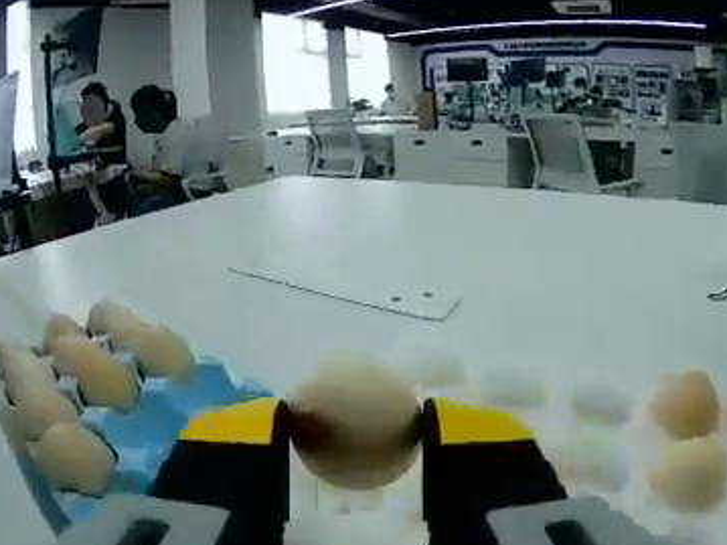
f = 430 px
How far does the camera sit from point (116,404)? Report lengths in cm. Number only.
21.9
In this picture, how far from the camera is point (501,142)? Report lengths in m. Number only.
2.357
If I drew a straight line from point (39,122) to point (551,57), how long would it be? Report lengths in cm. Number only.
616.5
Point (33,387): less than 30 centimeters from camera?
Yes.
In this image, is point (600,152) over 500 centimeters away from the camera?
No.
